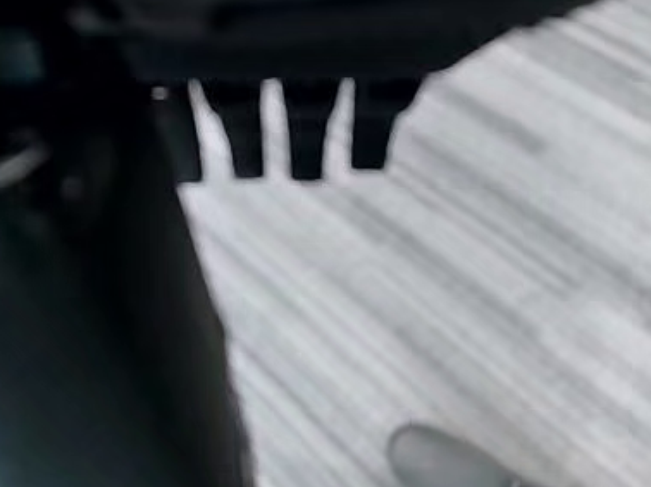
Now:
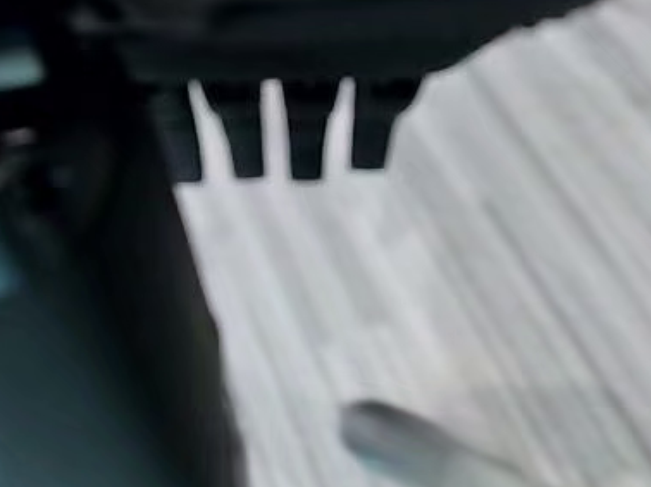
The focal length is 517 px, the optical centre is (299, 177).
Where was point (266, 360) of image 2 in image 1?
out of view
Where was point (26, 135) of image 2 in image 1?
on the gripper
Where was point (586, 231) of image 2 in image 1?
[300, 305]
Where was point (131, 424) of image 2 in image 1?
on the gripper
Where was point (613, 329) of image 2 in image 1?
[343, 387]
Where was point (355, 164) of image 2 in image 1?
on the gripper
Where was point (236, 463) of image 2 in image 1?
on the gripper
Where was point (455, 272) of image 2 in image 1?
hidden
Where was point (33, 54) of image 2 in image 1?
on the gripper
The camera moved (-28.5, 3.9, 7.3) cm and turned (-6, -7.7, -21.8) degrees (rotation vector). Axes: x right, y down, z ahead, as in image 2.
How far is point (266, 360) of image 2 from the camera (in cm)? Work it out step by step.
In image 1: out of view, so can't triangulate
Depth ≈ 63.6 cm
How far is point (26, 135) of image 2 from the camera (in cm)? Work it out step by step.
In image 1: it moves with the camera, so can't triangulate
Depth ≈ 6.0 cm
